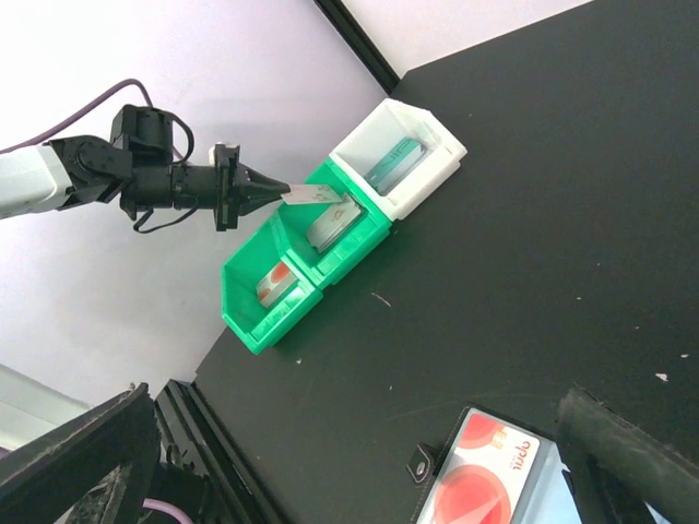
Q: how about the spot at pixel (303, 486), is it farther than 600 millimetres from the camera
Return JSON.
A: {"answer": false}
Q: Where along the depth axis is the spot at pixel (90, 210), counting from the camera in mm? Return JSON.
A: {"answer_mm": 648}
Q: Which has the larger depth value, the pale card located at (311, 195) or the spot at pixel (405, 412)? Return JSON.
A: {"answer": "pale card located at (311, 195)"}
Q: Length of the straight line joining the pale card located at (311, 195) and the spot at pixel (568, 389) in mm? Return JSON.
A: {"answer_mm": 418}
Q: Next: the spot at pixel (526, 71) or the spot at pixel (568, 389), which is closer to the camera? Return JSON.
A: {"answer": "spot at pixel (568, 389)"}
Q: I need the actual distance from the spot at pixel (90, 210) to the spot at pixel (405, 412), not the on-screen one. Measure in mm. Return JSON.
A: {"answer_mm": 563}
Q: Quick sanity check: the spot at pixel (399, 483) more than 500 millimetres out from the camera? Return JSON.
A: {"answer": false}
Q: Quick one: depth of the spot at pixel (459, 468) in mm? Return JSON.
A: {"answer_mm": 296}
